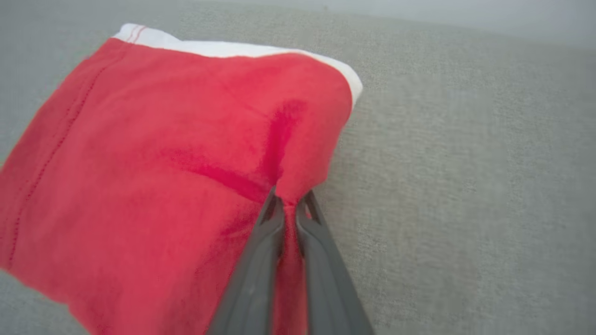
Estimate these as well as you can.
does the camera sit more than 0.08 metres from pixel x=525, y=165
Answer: Yes
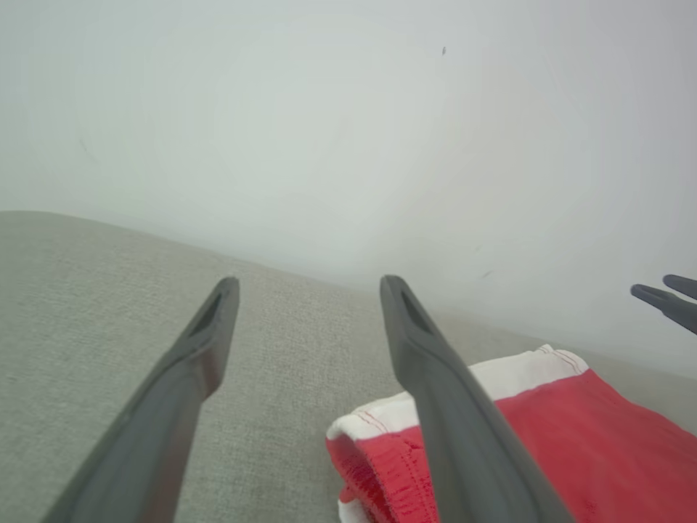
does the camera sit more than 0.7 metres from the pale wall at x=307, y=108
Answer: No
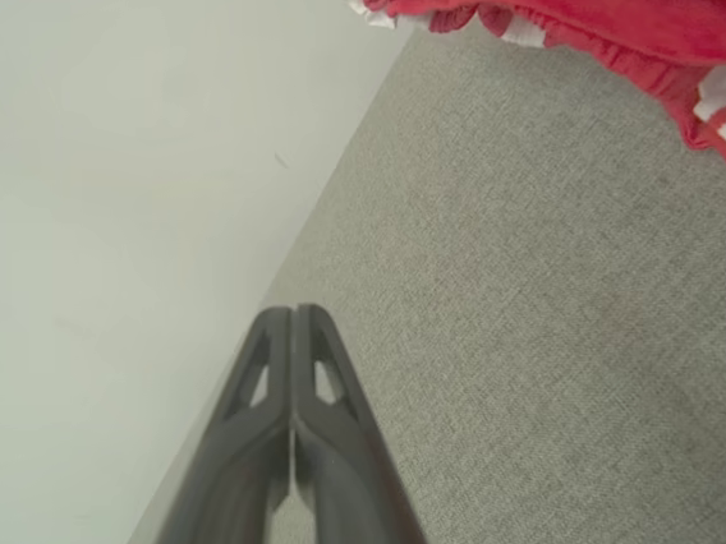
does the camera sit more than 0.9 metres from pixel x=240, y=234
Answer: No
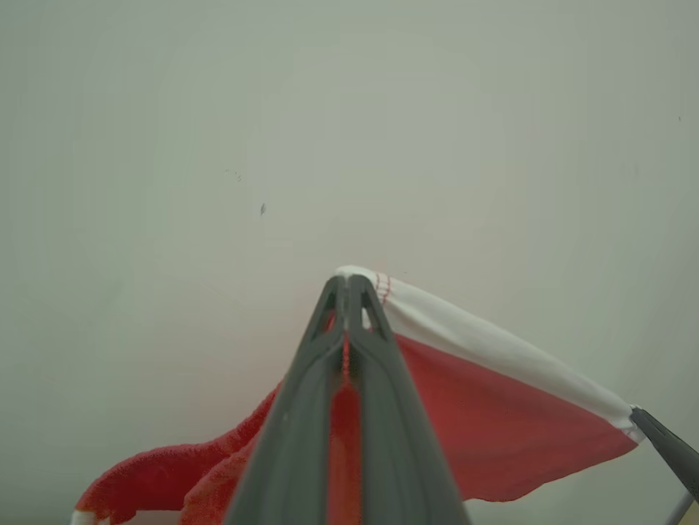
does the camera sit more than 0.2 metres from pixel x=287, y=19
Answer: Yes
